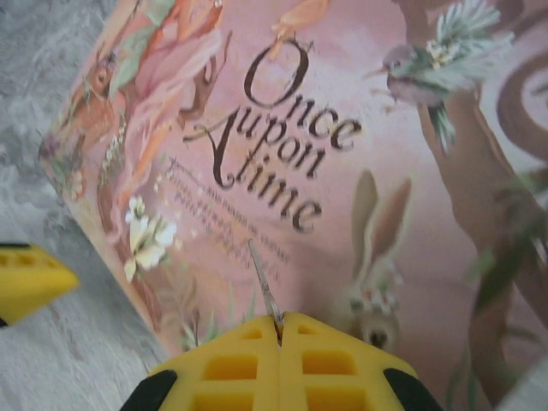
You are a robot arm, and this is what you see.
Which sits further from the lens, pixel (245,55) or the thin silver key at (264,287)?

Pixel (245,55) is further.

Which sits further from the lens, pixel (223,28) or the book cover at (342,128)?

Pixel (223,28) is further.

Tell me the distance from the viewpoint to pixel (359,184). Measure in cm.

Somewhere near 9.9 cm.

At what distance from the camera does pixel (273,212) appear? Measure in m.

Its depth is about 0.112 m.

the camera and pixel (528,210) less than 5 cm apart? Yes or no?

No.

